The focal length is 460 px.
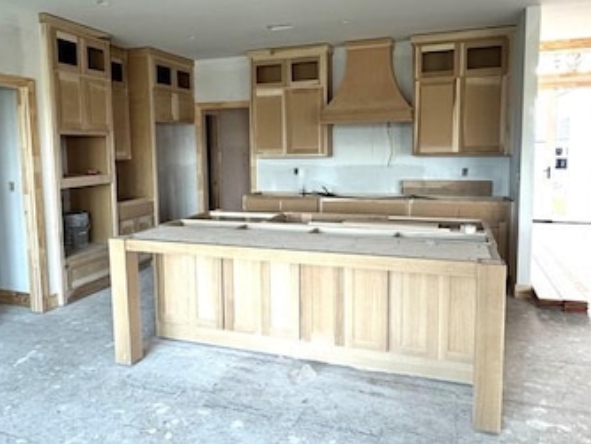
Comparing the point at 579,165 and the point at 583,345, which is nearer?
the point at 583,345

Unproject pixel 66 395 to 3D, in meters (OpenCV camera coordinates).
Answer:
(-1.34, 1.00, 2.75)

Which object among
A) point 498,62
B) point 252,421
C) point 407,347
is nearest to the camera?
point 252,421

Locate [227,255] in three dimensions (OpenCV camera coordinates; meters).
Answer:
(-0.41, 0.19, 2.80)

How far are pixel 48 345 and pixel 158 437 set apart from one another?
5.26 feet

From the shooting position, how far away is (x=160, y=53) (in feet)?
18.3

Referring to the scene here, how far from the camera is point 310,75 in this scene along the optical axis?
5686 millimetres

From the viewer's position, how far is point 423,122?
5146mm

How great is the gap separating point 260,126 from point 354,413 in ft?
13.2

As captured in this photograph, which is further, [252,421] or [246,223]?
[246,223]

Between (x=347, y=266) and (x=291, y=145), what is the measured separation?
3418mm

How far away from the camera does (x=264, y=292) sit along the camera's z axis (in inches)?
128

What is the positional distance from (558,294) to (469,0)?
106 inches

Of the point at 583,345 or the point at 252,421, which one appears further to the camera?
the point at 583,345

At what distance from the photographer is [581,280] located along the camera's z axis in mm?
5048

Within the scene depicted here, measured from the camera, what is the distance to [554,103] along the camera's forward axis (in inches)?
342

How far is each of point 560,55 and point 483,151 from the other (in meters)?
4.92

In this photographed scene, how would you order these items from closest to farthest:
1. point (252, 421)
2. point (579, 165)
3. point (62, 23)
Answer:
1. point (252, 421)
2. point (62, 23)
3. point (579, 165)

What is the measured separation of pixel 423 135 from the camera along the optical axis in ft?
16.9

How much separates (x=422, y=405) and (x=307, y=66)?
4287 mm

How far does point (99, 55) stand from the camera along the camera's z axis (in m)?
4.74

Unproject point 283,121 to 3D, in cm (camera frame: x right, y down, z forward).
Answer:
(-15, -127, 570)

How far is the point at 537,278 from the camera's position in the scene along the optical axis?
4.85 m
